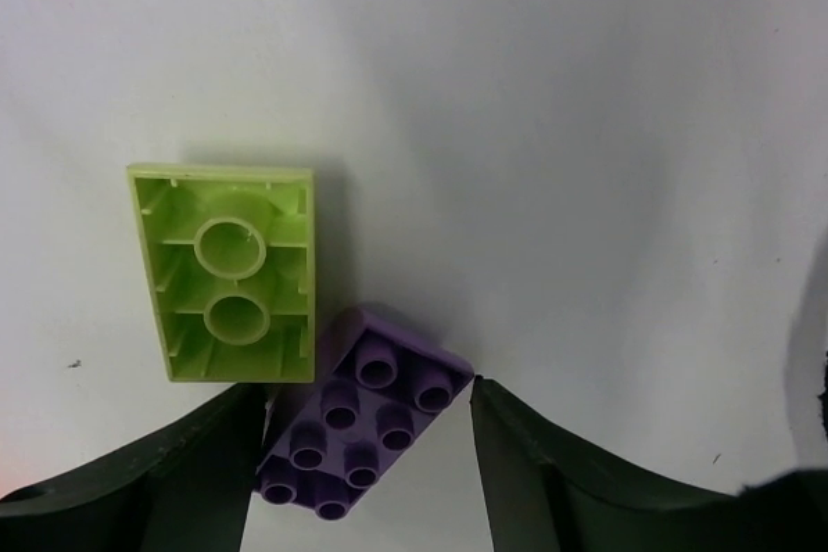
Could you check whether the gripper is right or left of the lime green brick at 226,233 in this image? right
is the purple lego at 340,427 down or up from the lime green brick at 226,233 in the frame down
